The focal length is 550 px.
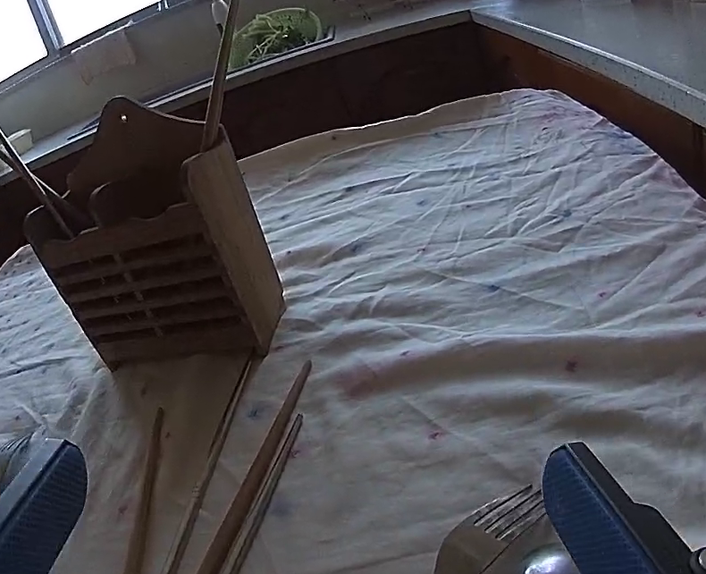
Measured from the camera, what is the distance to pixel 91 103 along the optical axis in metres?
1.807

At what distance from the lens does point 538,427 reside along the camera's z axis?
0.250 m

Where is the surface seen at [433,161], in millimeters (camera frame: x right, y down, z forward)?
(85, -130, 561)

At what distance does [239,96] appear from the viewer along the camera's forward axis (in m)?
1.310

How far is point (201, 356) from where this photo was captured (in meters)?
0.379

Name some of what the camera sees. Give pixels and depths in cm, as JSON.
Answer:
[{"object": "holder", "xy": [166, 262], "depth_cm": 33.6}]

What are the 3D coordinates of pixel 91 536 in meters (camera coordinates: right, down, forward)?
(-0.144, 0.141, 0.261)

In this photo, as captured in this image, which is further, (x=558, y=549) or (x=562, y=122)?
(x=562, y=122)

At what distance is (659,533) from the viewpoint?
0.073 m

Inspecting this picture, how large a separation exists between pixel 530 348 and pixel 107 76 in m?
1.935

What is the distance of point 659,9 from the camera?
2.461 feet

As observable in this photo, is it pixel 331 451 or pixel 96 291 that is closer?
pixel 331 451

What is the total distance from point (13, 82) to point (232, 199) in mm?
2168

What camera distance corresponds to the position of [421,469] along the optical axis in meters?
0.252

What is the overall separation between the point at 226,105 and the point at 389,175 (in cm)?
91.4

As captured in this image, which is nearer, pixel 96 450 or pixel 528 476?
pixel 528 476

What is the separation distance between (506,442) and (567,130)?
38.8 cm

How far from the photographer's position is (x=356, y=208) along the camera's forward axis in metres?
0.518
